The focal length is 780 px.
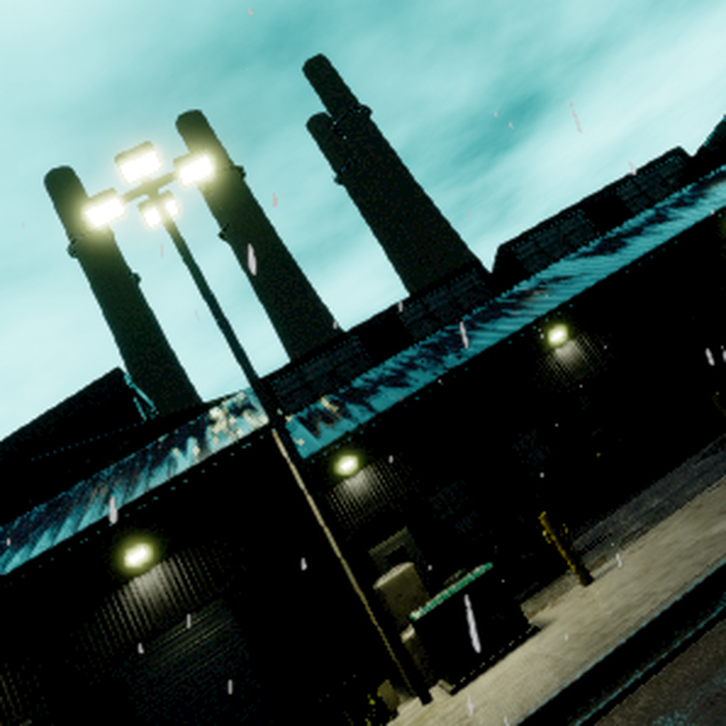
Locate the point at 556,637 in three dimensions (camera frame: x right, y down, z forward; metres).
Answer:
(2.50, 3.34, 10.62)

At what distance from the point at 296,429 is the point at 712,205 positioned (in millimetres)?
16084

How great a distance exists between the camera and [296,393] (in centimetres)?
3240

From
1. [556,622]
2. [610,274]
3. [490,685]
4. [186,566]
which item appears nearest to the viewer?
[490,685]

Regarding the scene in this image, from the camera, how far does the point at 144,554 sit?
21595 mm

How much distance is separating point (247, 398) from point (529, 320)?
8.89 meters

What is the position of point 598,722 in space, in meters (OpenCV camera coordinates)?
(2.12, 3.08, 7.55)

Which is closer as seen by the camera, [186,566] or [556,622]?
[556,622]

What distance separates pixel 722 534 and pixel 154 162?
10568 millimetres

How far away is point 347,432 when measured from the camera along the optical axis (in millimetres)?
22707

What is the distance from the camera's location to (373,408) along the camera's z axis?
2374 centimetres

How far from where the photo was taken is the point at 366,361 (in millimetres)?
32810

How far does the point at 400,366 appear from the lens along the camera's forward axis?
27.4 m

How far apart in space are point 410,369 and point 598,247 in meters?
9.38

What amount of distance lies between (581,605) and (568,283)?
1615 cm

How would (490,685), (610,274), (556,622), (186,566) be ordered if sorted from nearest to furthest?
(490,685)
(556,622)
(186,566)
(610,274)

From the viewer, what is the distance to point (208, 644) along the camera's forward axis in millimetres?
21459

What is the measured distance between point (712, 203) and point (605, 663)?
2237 cm

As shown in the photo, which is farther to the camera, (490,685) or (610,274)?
(610,274)

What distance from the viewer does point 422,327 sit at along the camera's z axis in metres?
33.3

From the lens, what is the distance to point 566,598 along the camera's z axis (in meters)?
12.9

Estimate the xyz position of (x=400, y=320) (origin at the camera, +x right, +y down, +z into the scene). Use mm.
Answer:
(1673, -2068, 33170)
